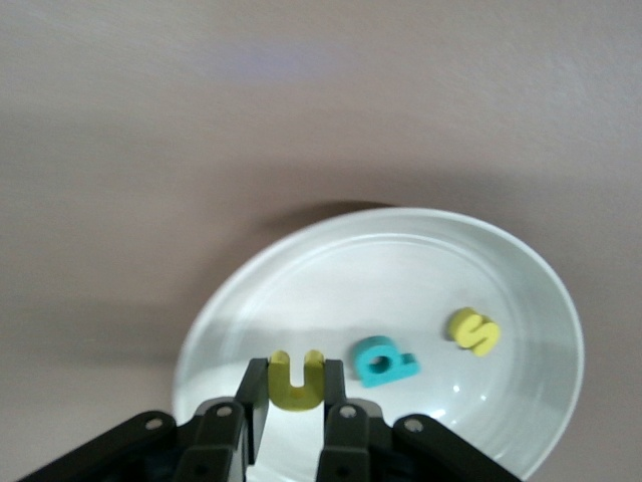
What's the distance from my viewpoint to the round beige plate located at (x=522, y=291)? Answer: Approximately 7.5 inches
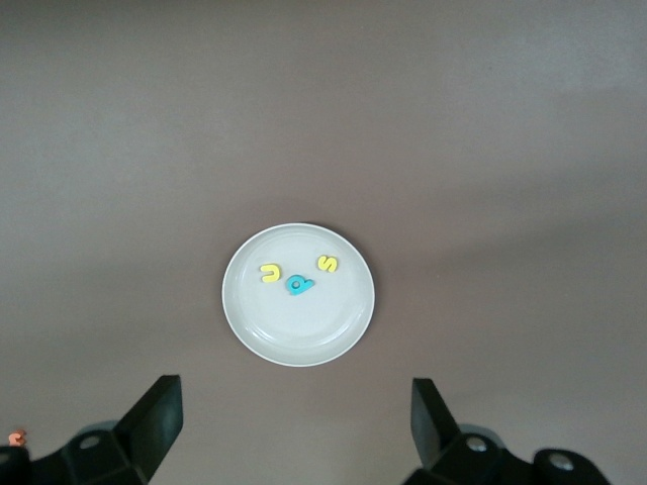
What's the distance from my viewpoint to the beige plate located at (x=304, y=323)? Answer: Approximately 21.1 inches
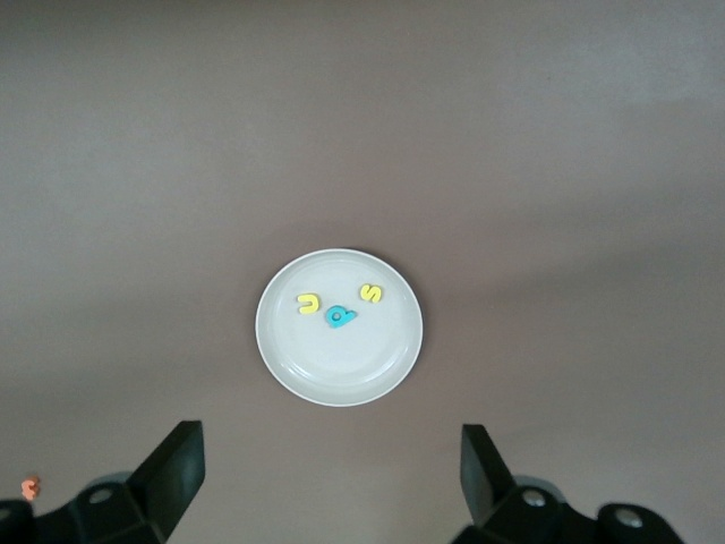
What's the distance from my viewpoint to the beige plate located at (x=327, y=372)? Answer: Approximately 21.8 inches
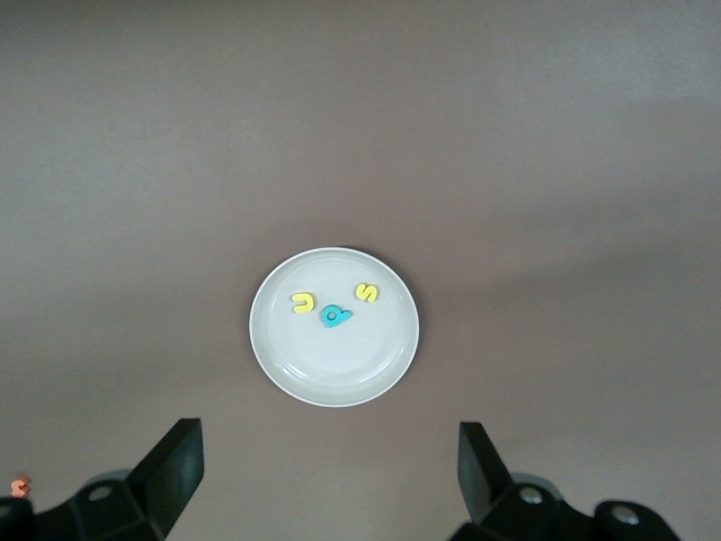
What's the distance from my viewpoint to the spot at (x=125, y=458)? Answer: Approximately 22.8 inches
